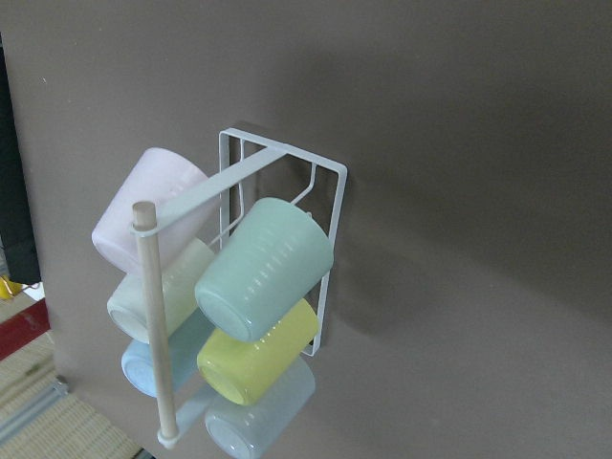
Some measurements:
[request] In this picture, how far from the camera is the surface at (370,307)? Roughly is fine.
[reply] 44 centimetres
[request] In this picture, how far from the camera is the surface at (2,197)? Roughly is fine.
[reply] 66 centimetres
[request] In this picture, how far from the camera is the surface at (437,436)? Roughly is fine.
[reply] 47 centimetres
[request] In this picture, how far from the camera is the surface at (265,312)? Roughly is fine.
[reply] 29 centimetres
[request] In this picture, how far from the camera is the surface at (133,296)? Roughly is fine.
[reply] 36 centimetres
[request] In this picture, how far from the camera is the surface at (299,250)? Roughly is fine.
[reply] 31 centimetres
